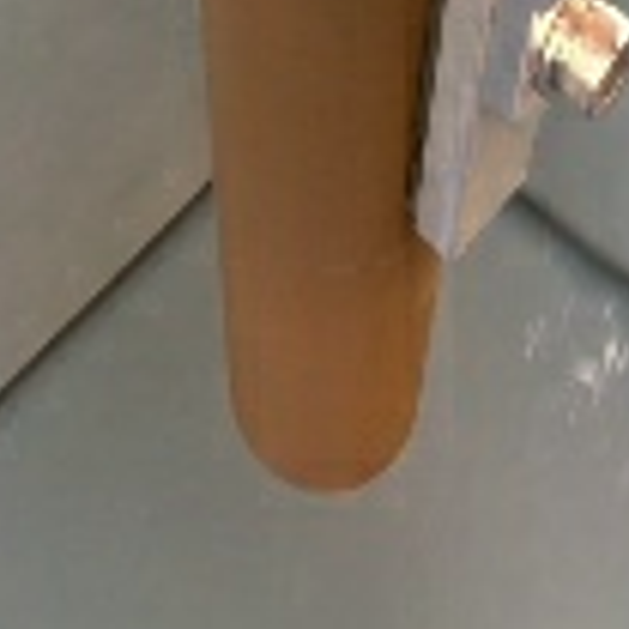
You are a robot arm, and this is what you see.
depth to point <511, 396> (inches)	15.7
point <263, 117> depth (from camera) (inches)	5.1
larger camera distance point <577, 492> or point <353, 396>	point <577, 492>
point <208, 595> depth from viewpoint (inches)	14.1
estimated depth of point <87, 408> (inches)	15.5
